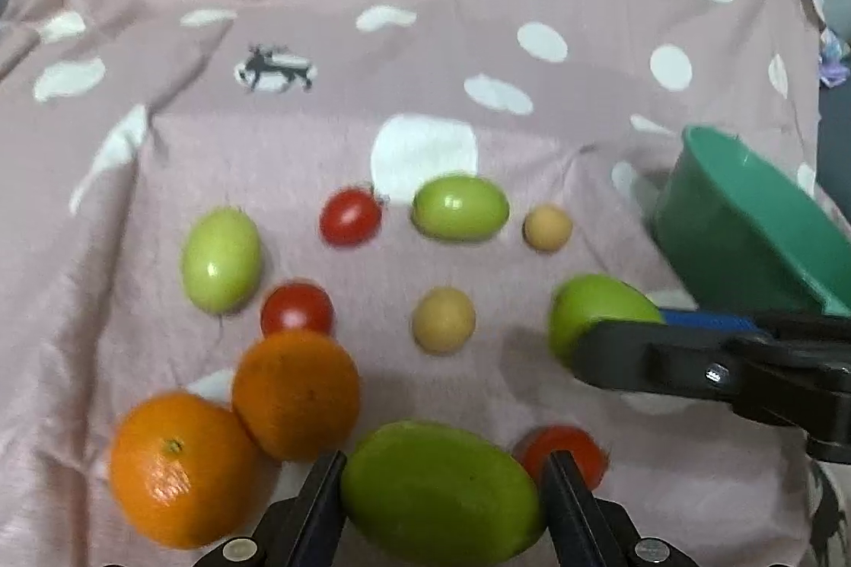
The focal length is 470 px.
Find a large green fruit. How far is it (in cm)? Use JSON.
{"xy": [441, 504], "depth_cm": 9.8}
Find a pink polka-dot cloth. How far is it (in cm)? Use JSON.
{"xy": [72, 291], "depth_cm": 13.0}
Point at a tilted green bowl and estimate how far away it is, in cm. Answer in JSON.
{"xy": [742, 245], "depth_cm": 21.3}
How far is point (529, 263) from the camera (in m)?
0.253
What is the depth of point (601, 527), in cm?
8.4
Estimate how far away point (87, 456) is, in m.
0.117
